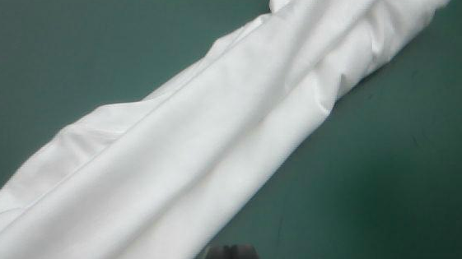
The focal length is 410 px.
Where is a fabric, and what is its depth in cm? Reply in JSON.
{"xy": [103, 216], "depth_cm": 25.2}
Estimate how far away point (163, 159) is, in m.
0.269
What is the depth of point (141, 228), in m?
0.260
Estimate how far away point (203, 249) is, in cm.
28.6
